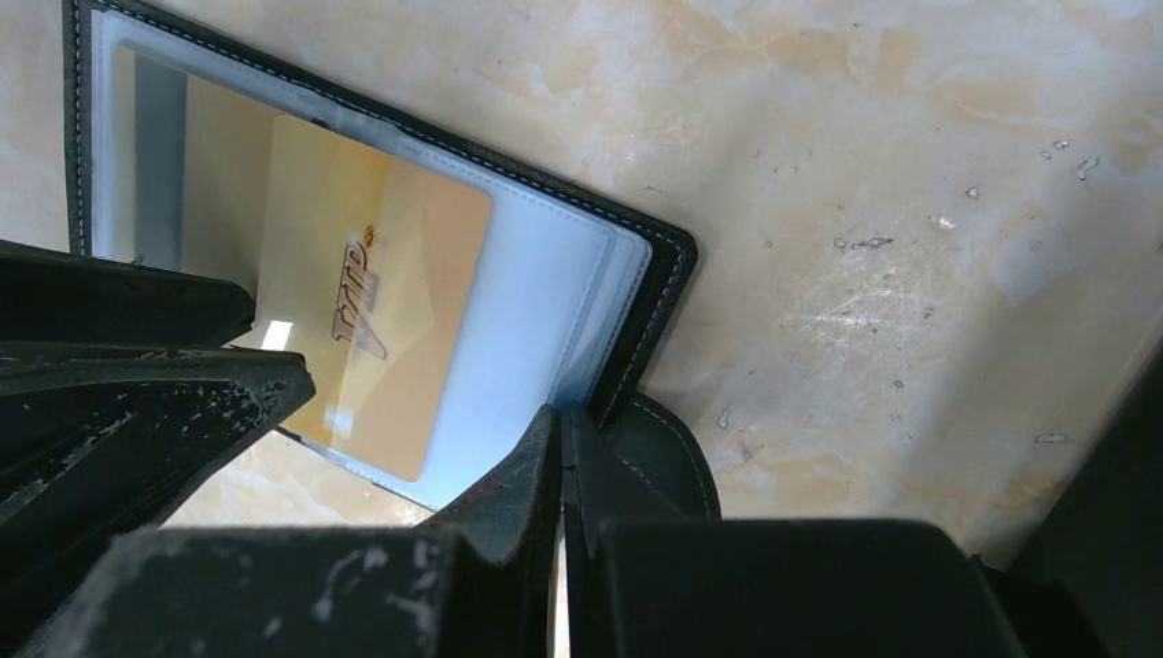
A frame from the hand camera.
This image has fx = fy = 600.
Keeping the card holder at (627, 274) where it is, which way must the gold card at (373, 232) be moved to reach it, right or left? Right.
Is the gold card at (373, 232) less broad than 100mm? Yes.
